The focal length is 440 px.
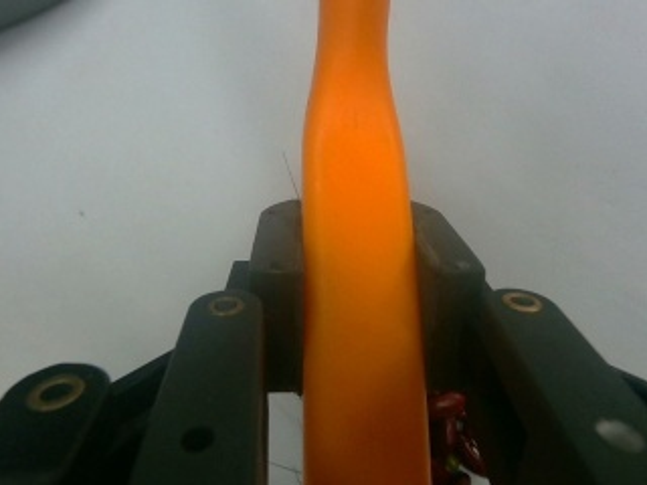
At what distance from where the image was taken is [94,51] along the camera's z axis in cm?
20.6

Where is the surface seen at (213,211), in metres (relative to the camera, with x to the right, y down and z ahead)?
(-0.044, -0.013, 0.175)

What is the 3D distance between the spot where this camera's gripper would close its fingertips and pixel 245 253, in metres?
0.067

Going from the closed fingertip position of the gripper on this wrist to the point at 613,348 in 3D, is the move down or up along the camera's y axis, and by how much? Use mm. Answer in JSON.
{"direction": "down", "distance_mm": 26}

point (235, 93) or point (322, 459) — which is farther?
point (235, 93)

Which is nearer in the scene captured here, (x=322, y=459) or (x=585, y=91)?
(x=322, y=459)

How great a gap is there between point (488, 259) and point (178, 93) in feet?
0.482

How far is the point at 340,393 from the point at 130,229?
140mm

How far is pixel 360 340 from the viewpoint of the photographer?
0.228 feet

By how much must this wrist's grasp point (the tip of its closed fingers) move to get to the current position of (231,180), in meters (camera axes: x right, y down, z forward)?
(-0.044, -0.034, 0.066)

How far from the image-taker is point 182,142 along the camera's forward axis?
0.186 meters

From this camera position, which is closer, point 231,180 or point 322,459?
point 322,459

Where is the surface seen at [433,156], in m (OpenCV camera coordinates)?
(0.042, -0.033, 0.171)

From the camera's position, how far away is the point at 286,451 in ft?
0.482

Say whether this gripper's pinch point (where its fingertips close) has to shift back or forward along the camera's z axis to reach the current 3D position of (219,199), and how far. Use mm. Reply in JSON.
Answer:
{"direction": "forward", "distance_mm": 64}

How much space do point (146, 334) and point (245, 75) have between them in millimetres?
116

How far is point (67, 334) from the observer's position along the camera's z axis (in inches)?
6.62

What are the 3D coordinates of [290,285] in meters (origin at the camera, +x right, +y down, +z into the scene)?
(-0.005, 0.007, 0.068)

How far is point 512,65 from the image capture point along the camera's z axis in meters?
0.178

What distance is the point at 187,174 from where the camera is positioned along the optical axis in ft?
0.595

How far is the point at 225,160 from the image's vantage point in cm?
18.1

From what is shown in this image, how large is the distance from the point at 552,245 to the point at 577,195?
0.022 meters

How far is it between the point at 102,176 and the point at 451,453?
6.73 inches

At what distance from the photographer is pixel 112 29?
20.9cm

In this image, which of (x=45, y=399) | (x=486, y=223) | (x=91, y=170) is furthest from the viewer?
(x=91, y=170)

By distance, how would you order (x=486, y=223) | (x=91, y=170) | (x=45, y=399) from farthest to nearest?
(x=91, y=170), (x=486, y=223), (x=45, y=399)

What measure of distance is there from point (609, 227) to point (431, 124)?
0.074 meters
